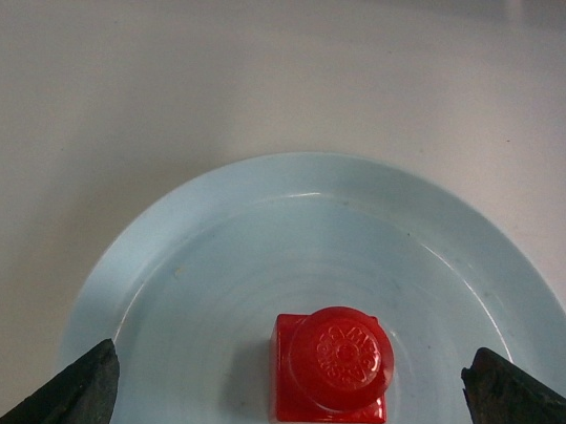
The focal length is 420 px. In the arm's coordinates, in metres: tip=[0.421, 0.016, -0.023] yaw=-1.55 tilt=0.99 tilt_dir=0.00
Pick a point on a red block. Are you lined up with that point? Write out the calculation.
Red block: at (332, 365)
Where the gripper would land if it went straight down: (288, 361)
Gap right in the picture ≈ 0.011 m
Gap up in the picture ≈ -0.002 m
Picture right, in the arm's axes = (cos(yaw), sin(yaw)) = (cos(-1.55), sin(-1.55)) = (0.021, -1.000)
Picture up, in the arm's axes = (-sin(yaw), cos(yaw)) = (1.000, 0.021)
Move = gap right × picture right + gap up × picture up = 0.011 × (0.021, -1.000) + (-0.002) × (1.000, 0.021) = (-0.002, -0.011) m
New position = tip + move = (0.421, 0.016) + (-0.002, -0.011) = (0.419, 0.005) m
Length of the move = √((-0.002)² + (-0.011)²) = 0.011 m
Lined up (within 0.02 m)? 0.011 < 0.02, so yes
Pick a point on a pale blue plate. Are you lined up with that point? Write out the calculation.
Pale blue plate: at (175, 273)
Where the gripper would land if it went straight down: (288, 361)
Gap right in the picture ≈ -0.039 m
Gap up in the picture ≈ 0.045 m
Picture right, in the arm's axes = (cos(yaw), sin(yaw)) = (cos(-1.55), sin(-1.55)) = (0.021, -1.000)
Picture up, in the arm's axes = (-sin(yaw), cos(yaw)) = (1.000, 0.021)
Move = gap right × picture right + gap up × picture up = -0.039 × (0.021, -1.000) + 0.045 × (1.000, 0.021) = (0.044, 0.040) m
New position = tip + move = (0.421, 0.016) + (0.044, 0.040) = (0.465, 0.056) m
Length of the move = √(0.044² + 0.040²) = 0.059 m
Lined up (within 0.02 m)? 0.059 ≥ 0.02, so no
